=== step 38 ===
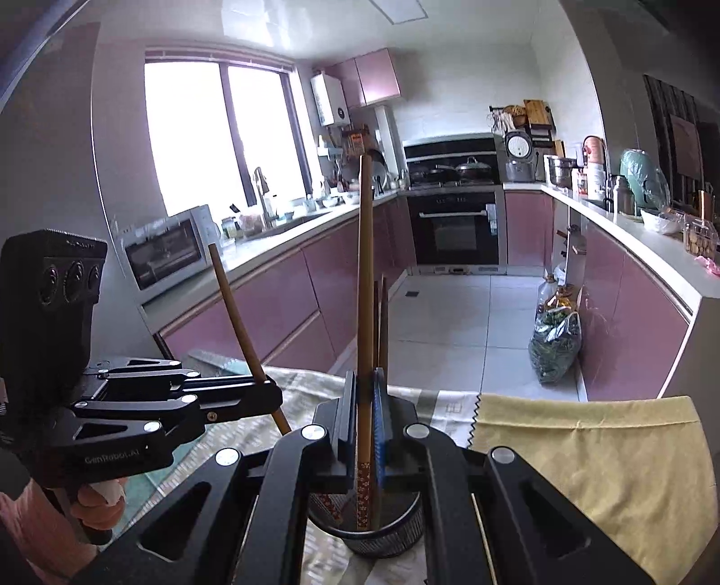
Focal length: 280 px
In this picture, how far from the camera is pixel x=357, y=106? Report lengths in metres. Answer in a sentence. The z-distance from the camera to pixel x=357, y=106 is 2.17 metres.
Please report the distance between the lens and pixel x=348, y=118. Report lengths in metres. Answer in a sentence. Relative to the camera, pixel x=348, y=118 sits at a depth of 2.23 metres.
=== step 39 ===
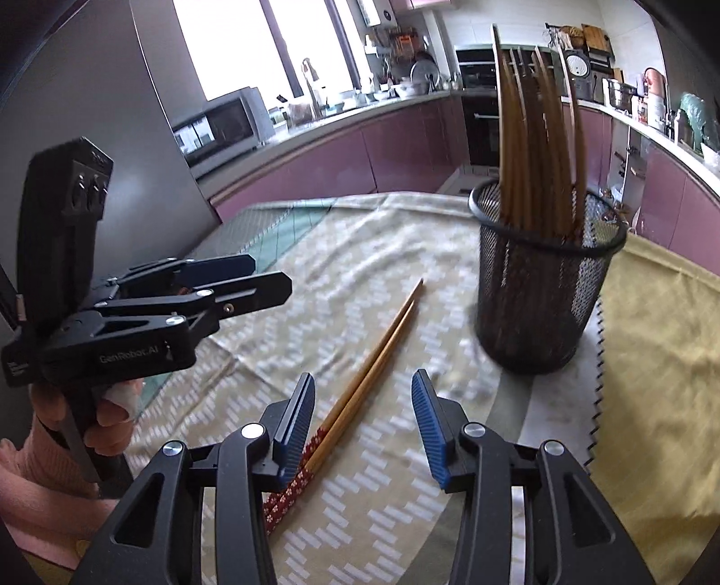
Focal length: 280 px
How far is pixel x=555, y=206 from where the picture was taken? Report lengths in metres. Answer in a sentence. The depth of pixel x=555, y=206 is 0.13 metres.
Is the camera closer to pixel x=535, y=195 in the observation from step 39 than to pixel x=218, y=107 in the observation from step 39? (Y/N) Y.
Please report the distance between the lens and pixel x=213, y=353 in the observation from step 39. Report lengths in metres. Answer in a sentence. The estimated depth of pixel x=213, y=353 in the observation from step 39 from the camera is 0.24 metres.
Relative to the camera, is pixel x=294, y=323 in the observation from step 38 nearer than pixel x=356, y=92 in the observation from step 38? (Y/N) Y.
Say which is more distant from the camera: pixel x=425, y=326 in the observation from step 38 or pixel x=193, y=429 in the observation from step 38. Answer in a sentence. Measured from the camera, the farther of pixel x=425, y=326 in the observation from step 38 and pixel x=193, y=429 in the observation from step 38 is pixel x=425, y=326 in the observation from step 38.
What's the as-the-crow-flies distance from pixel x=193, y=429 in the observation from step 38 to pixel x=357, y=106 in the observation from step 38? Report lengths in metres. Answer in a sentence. Measured point to point, pixel x=193, y=429 in the observation from step 38 and pixel x=357, y=106 in the observation from step 38 are 2.93 metres apart.
